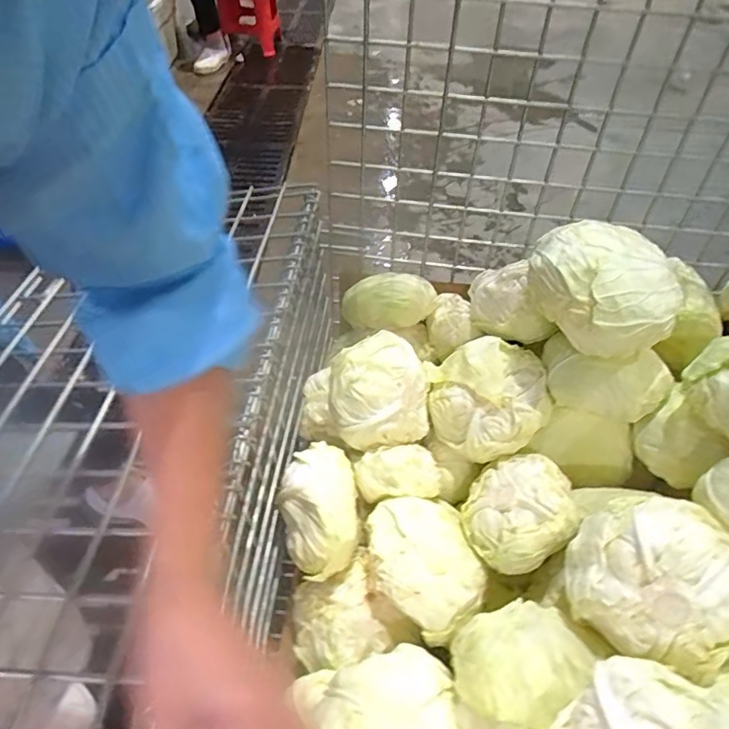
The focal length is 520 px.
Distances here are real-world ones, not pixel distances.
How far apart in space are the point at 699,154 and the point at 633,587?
1.837ft

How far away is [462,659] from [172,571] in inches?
15.10

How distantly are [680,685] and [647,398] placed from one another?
1.025ft

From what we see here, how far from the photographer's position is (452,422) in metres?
0.730

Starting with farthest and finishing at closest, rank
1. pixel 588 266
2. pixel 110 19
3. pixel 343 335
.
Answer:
pixel 343 335 > pixel 588 266 > pixel 110 19

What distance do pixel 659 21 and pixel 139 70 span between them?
23.41 inches

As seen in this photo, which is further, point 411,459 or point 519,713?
point 411,459

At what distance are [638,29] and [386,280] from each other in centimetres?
42.8

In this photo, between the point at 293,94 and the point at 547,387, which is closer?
the point at 547,387

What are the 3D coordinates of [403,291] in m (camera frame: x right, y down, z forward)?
(0.058, -0.107, 0.763)

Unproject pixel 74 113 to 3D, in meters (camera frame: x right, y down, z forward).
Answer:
(-0.124, -0.107, 0.225)

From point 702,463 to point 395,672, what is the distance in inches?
17.04

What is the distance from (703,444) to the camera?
1.992 ft

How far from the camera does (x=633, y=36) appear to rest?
61.4cm

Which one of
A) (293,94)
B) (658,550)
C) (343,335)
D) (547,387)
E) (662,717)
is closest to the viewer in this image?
(662,717)

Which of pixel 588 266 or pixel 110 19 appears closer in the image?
pixel 110 19

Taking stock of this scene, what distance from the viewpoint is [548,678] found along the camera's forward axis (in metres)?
0.514

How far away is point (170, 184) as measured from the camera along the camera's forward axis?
0.275 metres

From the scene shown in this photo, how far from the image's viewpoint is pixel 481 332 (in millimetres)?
779

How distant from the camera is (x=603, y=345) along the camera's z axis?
0.608 metres

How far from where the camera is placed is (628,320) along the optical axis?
573 mm

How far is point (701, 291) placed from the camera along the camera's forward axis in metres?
0.685

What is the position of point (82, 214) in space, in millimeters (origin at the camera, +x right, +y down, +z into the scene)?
(-142, -76, 266)
